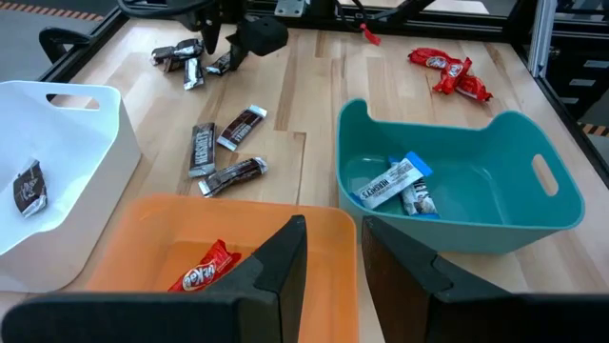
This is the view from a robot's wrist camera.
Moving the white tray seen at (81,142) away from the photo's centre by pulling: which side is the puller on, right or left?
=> left
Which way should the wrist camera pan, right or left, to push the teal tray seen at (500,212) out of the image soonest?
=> left
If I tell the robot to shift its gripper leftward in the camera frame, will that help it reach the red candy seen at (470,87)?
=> no
